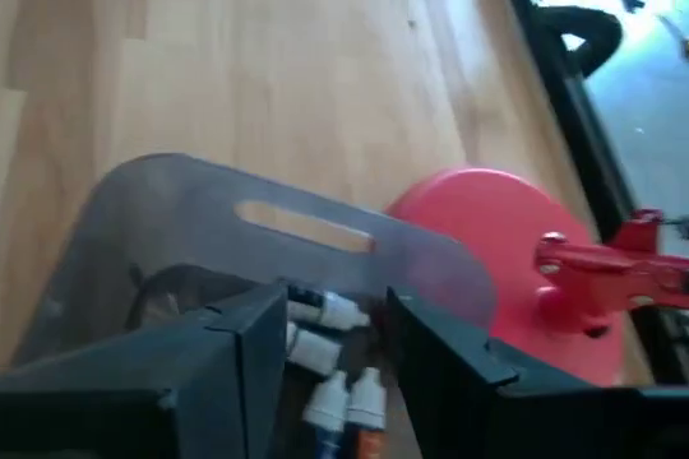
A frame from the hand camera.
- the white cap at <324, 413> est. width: 15 millimeters
